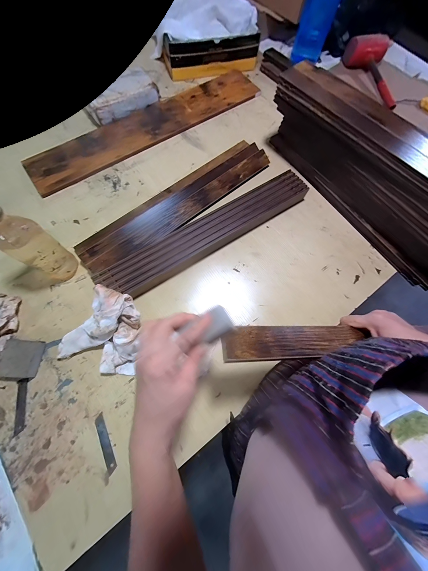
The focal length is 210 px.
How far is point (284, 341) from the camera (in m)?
0.296
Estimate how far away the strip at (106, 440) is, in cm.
39.2
